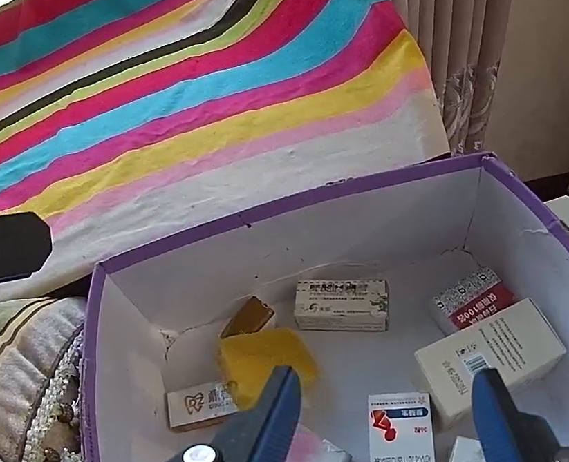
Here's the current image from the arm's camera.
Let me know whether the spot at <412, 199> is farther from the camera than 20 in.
no
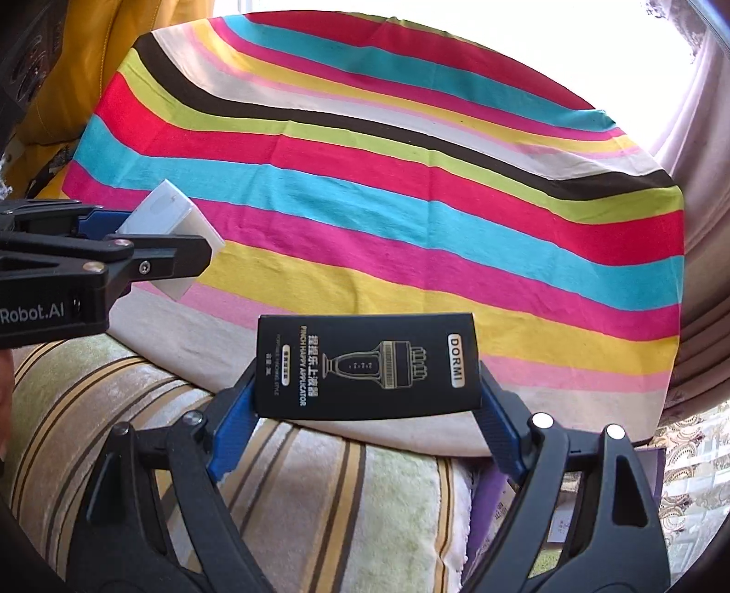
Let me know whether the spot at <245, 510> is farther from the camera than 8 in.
no
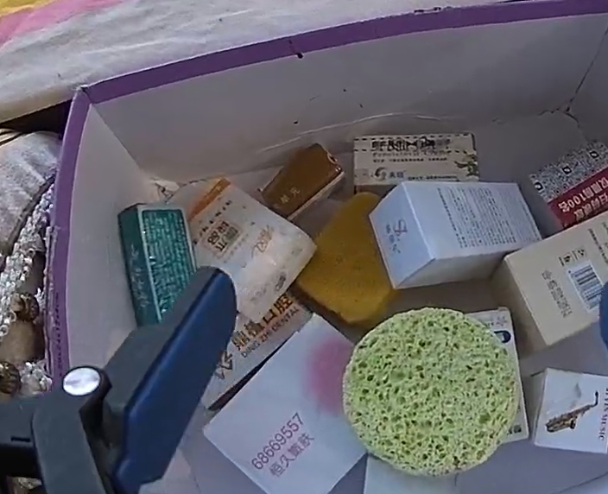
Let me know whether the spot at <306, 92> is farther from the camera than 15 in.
no
